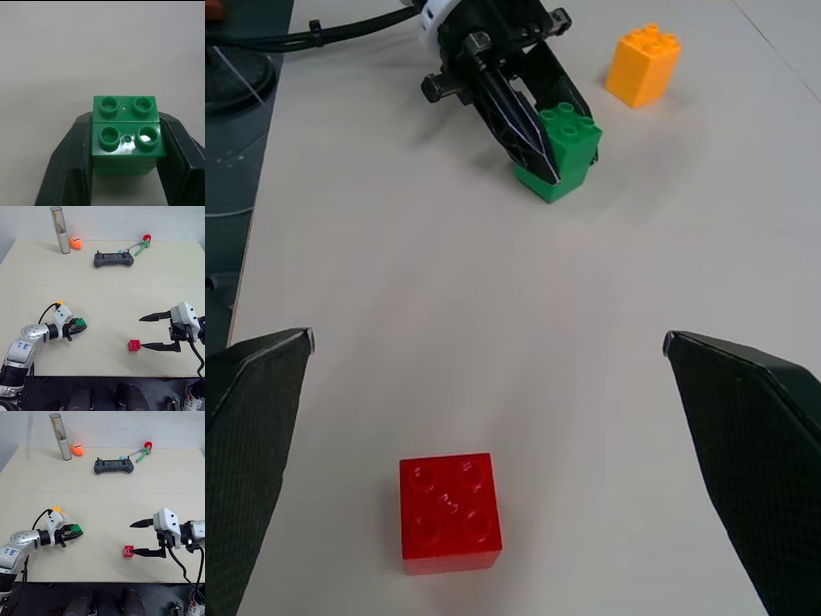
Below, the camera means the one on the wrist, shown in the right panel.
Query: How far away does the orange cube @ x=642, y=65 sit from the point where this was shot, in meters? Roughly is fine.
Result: Looks like 0.31m.
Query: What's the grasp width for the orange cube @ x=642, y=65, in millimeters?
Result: Something like 40mm.
